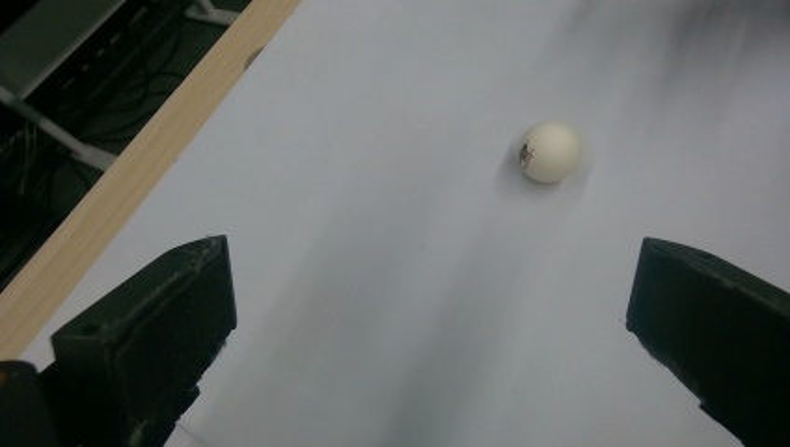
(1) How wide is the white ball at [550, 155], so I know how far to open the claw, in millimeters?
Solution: 37 millimeters.
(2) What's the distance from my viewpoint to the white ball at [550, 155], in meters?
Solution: 0.254 meters.
